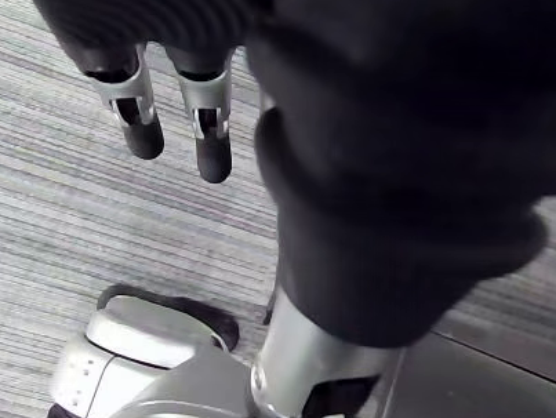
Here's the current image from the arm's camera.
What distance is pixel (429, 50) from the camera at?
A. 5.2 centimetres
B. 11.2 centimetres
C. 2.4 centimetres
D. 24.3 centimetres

A. 5.2 centimetres

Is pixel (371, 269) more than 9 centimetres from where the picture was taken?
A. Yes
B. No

B. No

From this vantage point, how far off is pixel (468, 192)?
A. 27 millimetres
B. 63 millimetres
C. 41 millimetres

B. 63 millimetres

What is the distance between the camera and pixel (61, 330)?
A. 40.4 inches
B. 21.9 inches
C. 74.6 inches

B. 21.9 inches

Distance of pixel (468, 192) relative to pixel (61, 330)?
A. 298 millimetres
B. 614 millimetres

B. 614 millimetres

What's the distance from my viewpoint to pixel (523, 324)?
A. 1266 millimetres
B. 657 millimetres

B. 657 millimetres

